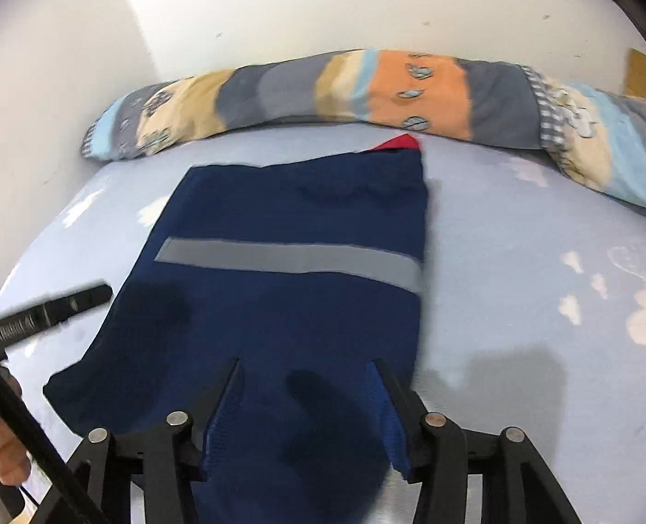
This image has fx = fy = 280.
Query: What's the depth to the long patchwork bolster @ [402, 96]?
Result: 37.0 centimetres
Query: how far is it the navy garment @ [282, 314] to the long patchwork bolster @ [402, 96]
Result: 37.8 centimetres
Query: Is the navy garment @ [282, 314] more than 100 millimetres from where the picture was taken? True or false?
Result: True
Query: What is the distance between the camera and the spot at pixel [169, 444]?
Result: 5.4 centimetres
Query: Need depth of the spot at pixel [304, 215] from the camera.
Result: 24.0 centimetres
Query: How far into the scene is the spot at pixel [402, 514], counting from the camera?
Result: 11.4 centimetres
